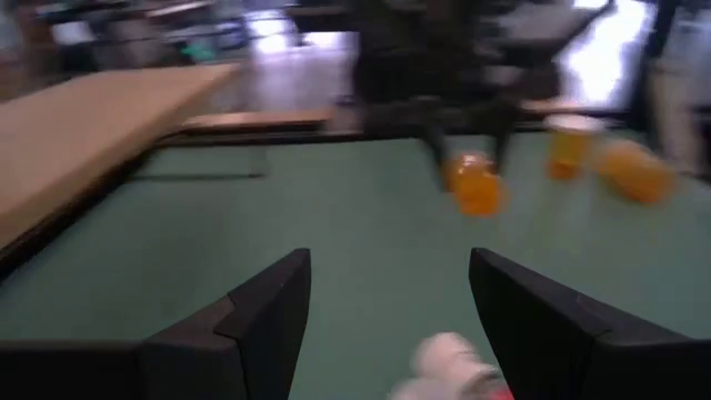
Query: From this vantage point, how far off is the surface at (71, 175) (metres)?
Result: 0.210 m.
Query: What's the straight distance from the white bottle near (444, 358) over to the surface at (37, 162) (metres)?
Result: 0.283 m.
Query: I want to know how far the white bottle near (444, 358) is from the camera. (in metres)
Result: 0.222 m.
